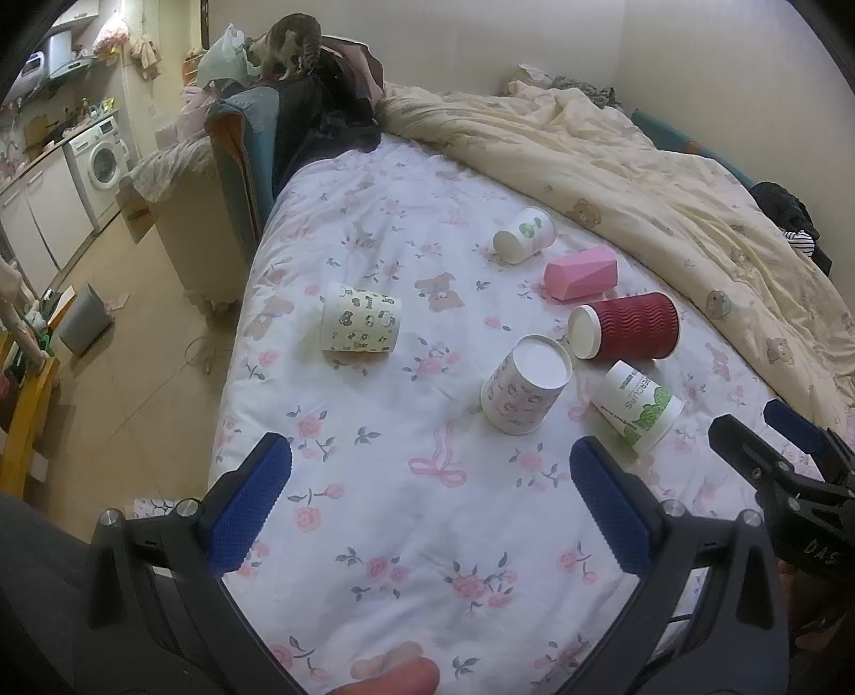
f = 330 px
Destination is the white patterned cup near (527,383). Moving the green logo there: closer to the camera or farther from the camera?
closer
Would a person carrying the green logo over to the cream patterned cup near (360,323) have to move it toward the right or the left side of the photo?
left
Someone wants to drag the cream patterned cup near (360,323) to the pink cup near (579,274). Do they drag it right or left in the picture?
right
With the red ribbed cup near (625,326) as the goal, is the required motion of the cream patterned cup near (360,323) to the left or to the right in the image?
right
Which is it for the white patterned cup near (527,383) to reach the pink cup near (579,274): farther from the camera, or closer to it?
farther
What 3D move in camera directions (left/right, up/down, forward/back) takes the white patterned cup near (527,383) to the position of the red ribbed cup near (625,326)?
13.5 centimetres right, 4.8 centimetres up, 6.6 centimetres forward
Camera-relative depth: does the green logo move closer or farther to get to the cream patterned cup near (360,323)?
closer
